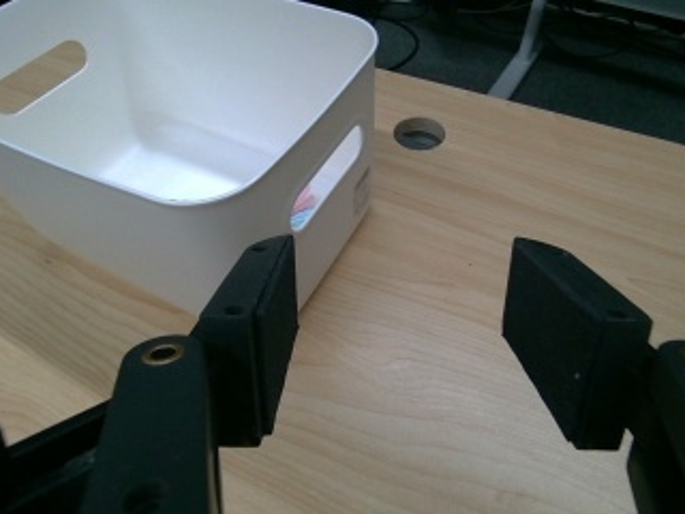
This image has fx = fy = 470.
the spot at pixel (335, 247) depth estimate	335 millimeters
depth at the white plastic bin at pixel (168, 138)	449 millimeters
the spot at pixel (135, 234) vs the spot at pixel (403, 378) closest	the spot at pixel (135, 234)
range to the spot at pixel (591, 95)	1525 millimeters
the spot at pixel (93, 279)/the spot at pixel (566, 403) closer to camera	the spot at pixel (566, 403)
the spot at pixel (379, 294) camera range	342 millimeters
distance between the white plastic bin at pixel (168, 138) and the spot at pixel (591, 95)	1537 millimeters
